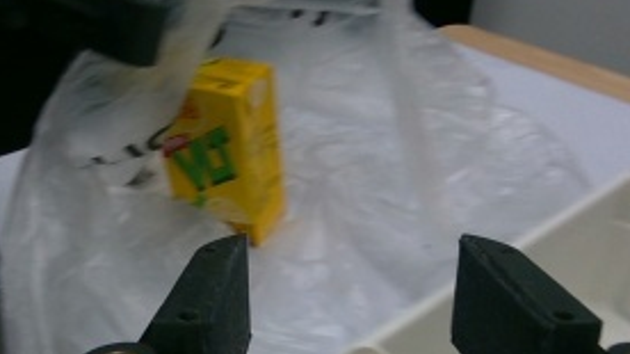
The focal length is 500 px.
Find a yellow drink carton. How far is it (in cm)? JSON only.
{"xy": [222, 149], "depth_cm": 28.2}
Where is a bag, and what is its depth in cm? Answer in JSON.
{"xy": [332, 195], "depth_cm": 35.0}
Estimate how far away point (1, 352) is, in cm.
102.8
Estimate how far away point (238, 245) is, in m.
0.096
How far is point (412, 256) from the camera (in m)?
0.304
